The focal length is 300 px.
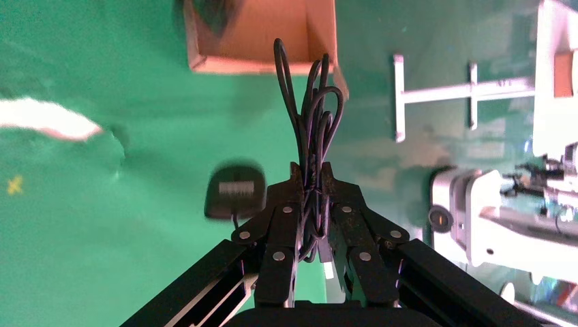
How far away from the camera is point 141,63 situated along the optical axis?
322 millimetres

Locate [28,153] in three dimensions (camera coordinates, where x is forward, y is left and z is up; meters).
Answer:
(0.272, 0.243, 0.012)

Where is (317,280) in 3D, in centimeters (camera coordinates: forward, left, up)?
(49.6, -4.5, -19.0)

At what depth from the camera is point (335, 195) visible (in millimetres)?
123

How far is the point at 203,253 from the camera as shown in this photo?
1.235ft

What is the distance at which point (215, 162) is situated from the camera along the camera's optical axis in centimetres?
37.7

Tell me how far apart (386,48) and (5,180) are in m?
0.572

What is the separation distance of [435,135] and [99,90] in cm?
64.1

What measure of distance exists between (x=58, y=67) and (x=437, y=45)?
2.231 ft

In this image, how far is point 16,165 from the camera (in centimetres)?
26.8

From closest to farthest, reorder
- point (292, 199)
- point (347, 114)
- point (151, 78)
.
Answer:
point (292, 199) → point (151, 78) → point (347, 114)

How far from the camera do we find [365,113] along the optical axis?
53.3 cm

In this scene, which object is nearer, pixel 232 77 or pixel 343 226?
pixel 343 226

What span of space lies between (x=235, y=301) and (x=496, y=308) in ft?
0.233

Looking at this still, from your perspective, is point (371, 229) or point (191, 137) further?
point (191, 137)

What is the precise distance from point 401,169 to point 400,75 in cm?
18.7

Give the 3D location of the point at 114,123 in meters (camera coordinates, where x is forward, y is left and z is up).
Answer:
(0.311, 0.185, 0.045)

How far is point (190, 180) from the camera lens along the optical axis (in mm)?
361

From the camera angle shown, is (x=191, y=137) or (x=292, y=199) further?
(x=191, y=137)

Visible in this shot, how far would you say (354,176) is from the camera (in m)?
0.528

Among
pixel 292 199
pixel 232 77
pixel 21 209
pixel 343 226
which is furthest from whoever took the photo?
pixel 232 77

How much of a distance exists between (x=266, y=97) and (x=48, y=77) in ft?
0.784

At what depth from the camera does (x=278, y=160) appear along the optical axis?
43.3cm
